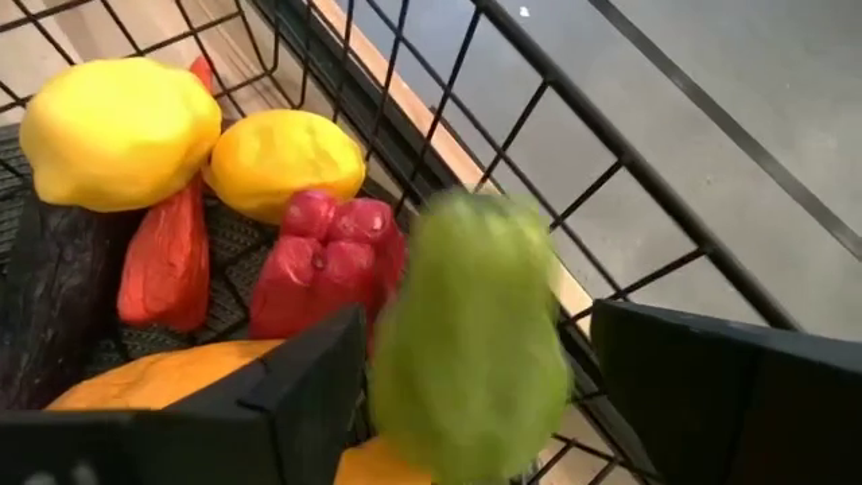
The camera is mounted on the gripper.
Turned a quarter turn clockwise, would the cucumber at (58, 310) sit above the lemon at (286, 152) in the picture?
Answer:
Yes.
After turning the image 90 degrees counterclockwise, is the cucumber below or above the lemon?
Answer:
Below.
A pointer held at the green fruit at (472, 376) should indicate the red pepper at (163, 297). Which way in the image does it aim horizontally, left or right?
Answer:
Left.
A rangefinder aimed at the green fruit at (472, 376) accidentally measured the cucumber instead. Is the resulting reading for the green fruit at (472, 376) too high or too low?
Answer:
Too high.
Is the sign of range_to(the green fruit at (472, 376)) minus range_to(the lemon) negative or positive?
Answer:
Negative.
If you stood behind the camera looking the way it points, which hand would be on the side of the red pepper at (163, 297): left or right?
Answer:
Left.
